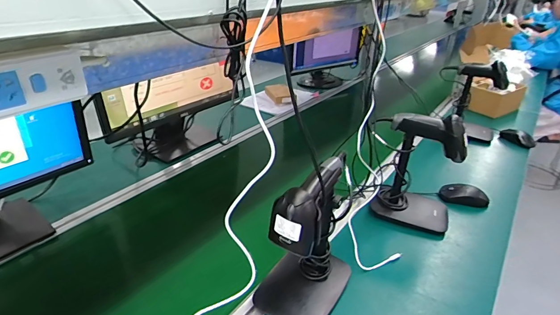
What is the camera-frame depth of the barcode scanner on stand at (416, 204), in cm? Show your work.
Opposite edges: (453, 114), (422, 230)
True span parallel to the image plane ≈ 25.7 cm
Span in the image = √((453 - 422)² + (230 - 114)²) = 120 px
Focal length ≈ 350 px
Depth = focal length × true span / span in the image = 350 × 25.7 / 120 = 75.0 cm
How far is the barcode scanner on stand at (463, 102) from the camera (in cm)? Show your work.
Opposite edges: (483, 64), (481, 142)
True span parallel to the image plane ≈ 25.6 cm
Span in the image = √((483 - 481)² + (142 - 64)²) = 78 px
Depth = focal length × true span / span in the image = 350 × 25.6 / 78 = 114.9 cm
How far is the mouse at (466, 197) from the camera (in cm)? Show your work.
Opposite edges: (438, 191), (489, 200)
True span parallel to the image plane ≈ 12.7 cm
Span in the image = √((489 - 438)² + (200 - 191)²) = 52 px
Depth = focal length × true span / span in the image = 350 × 12.7 / 52 = 85.5 cm
